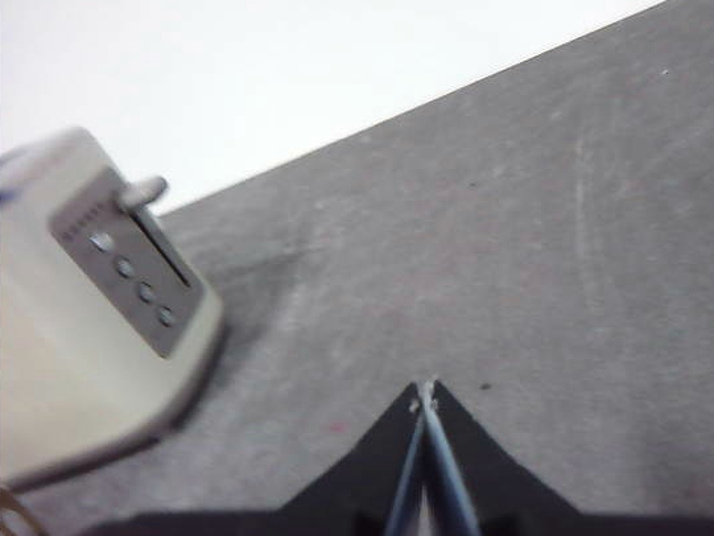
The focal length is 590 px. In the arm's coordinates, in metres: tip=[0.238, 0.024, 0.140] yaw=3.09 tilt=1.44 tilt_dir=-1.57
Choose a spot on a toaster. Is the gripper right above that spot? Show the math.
Toaster: at (73, 325)
Where the gripper would land: below the image
Gap right in the image ~ -0.223 m
Gap up in the image ~ 0.193 m
Image right, in the arm's axes = (cos(yaw), sin(yaw)) = (cos(3.09), sin(3.09)) = (-0.999, 0.052)
Image up, in the arm's axes = (-sin(yaw), cos(yaw)) = (-0.052, -0.999)
Move = gap right * image right + gap up * image up = -0.223 * (-0.999, 0.052) + 0.193 * (-0.052, -0.999) = (0.213, -0.204) m
Target = tip + move = (0.238, 0.024) + (0.213, -0.204) = (0.451, -0.180) m
Distance to move = sqrt(0.213**2 + (-0.204)**2) = 0.295 m
Lined up (within 0.02 m)? 0.295 >= 0.02, so no
